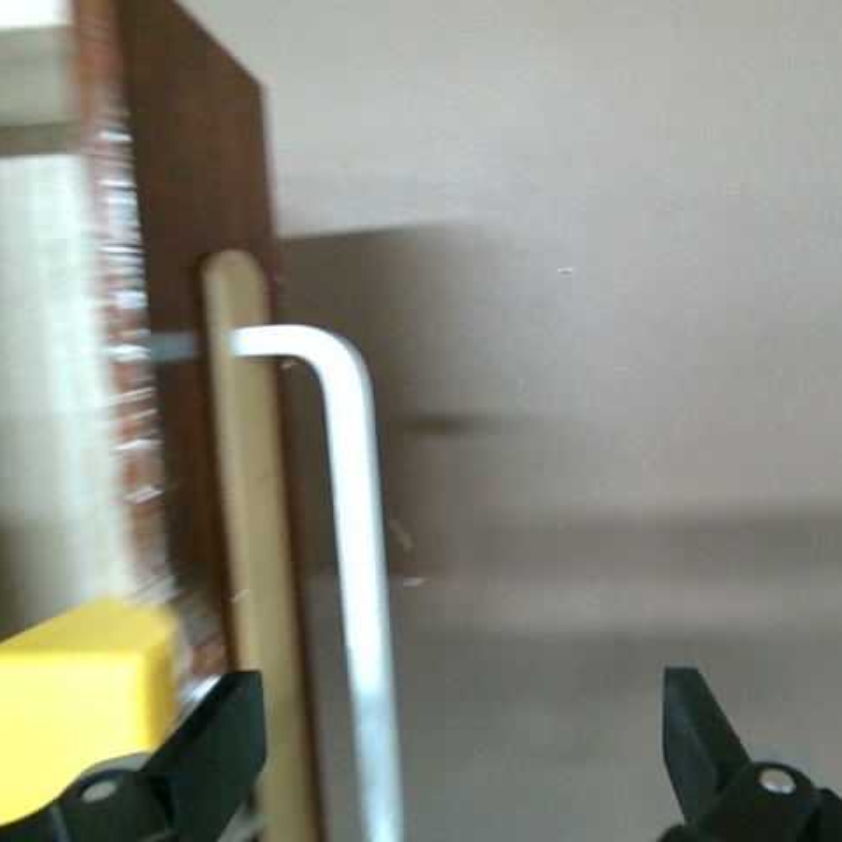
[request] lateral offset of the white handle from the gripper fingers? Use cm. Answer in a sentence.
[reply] I need to move sideways to line up with the white handle, and the move is 3.4 centimeters to the left.
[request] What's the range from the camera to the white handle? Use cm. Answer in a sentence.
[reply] The white handle is at a depth of 17.4 centimeters.
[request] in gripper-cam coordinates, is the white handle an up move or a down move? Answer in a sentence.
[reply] From the wrist cam's viewpoint, getting the tool on the white handle means going up.
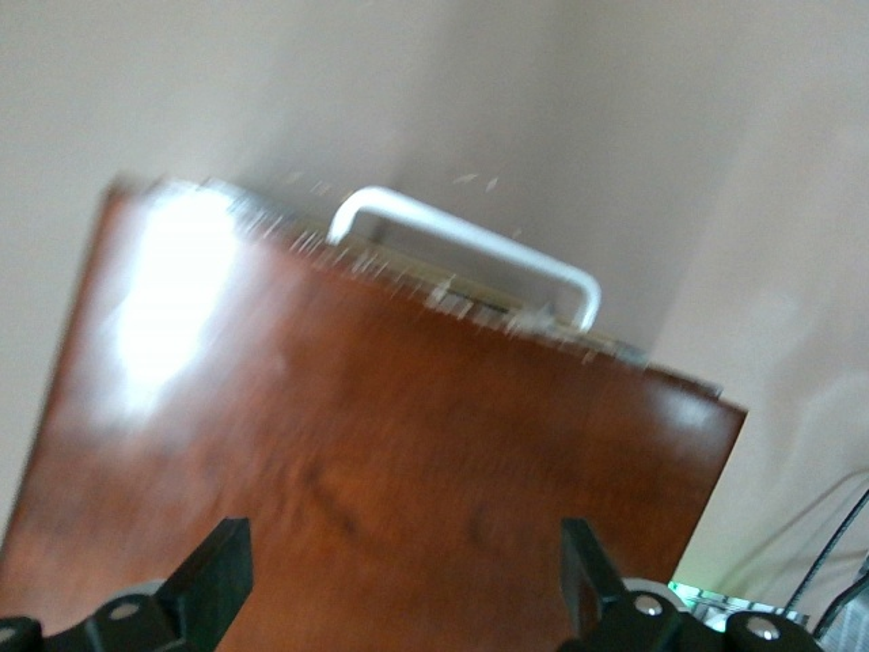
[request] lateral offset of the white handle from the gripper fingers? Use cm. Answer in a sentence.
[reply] I need to move sideways to line up with the white handle, and the move is 1.7 centimeters to the left.
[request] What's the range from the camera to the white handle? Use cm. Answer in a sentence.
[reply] The white handle is at a depth of 29.7 centimeters.
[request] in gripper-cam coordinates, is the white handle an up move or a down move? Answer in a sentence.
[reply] From the wrist cam's viewpoint, getting the tool on the white handle means going up.
